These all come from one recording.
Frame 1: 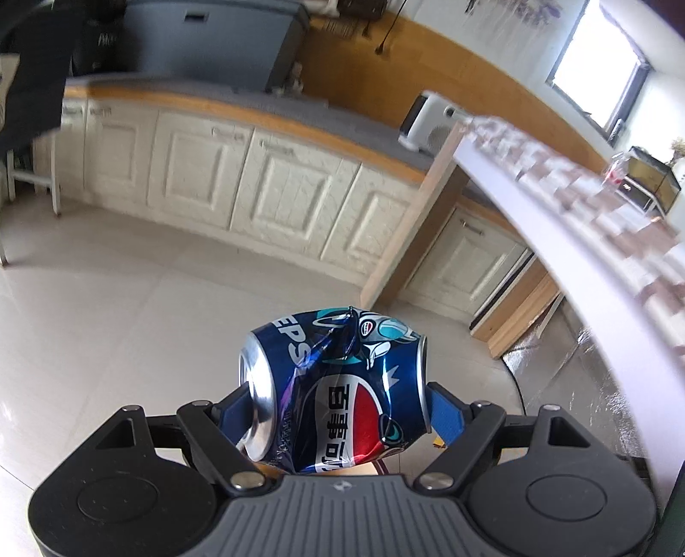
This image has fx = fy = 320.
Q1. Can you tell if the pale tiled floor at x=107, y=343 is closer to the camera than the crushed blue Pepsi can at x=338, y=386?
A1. nope

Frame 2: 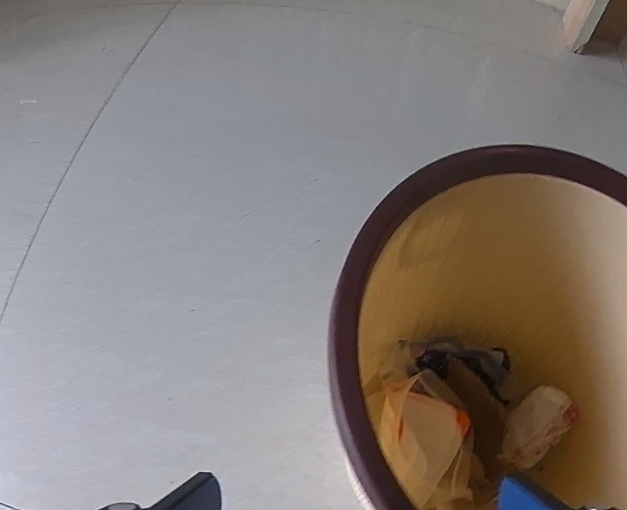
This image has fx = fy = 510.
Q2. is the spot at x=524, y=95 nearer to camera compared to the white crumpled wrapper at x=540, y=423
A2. nope

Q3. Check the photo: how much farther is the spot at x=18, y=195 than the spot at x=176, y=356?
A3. 106mm

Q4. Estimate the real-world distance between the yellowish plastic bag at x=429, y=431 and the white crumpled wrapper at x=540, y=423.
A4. 106mm

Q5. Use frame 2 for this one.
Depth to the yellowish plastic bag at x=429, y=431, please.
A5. 348mm

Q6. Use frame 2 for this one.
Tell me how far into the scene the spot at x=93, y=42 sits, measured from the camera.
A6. 727mm

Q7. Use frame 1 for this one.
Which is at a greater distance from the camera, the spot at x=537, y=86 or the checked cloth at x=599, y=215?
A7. the spot at x=537, y=86

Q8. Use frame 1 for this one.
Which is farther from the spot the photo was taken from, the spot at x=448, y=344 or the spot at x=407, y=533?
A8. the spot at x=448, y=344

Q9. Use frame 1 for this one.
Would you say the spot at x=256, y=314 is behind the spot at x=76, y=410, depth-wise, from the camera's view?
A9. yep

